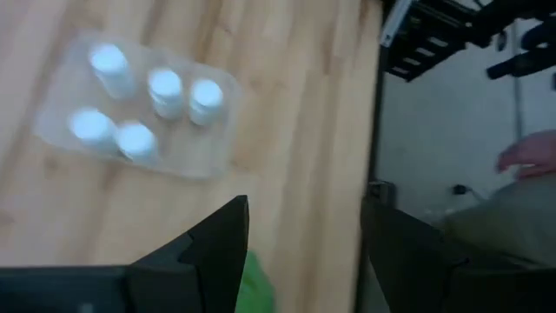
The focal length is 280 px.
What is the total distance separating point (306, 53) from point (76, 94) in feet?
1.27

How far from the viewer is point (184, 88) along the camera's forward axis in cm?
44.9

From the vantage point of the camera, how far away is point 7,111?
362 mm

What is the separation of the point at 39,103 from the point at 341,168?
0.47m

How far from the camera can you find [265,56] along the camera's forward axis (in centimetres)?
51.2

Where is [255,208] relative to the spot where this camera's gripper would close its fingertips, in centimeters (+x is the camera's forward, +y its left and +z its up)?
(33.7, 4.9, -5.8)

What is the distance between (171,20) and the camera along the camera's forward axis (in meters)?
0.47

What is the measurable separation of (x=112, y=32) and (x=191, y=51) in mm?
119

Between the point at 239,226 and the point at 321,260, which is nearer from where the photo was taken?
the point at 239,226

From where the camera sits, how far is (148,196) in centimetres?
39.8

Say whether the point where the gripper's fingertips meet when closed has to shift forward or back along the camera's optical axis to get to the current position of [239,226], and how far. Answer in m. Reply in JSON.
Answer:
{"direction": "back", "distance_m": 0.023}

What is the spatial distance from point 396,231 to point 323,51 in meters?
0.54

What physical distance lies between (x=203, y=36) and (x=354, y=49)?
30.8cm

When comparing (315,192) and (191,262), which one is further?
(315,192)

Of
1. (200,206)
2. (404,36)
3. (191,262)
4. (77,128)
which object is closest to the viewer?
(191,262)

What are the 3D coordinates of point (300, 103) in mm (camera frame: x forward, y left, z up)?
(513, -36, 103)

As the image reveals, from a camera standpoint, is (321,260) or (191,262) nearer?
(191,262)

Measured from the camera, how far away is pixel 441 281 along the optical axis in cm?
6.1

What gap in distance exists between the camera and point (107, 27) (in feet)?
1.42

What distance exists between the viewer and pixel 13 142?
14.01 inches

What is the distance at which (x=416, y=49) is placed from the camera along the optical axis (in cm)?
84.0

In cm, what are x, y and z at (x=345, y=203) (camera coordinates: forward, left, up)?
(50.2, -11.6, -7.8)

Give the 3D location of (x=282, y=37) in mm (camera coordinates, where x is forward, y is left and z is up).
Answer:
(535, -4, 232)

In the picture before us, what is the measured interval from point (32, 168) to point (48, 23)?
217 millimetres

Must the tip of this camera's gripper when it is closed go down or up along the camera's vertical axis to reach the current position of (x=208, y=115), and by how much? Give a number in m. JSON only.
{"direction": "up", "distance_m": 0.082}

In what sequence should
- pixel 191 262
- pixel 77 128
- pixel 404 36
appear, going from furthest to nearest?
pixel 404 36 → pixel 77 128 → pixel 191 262

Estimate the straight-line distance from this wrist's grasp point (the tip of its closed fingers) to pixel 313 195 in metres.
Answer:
0.38
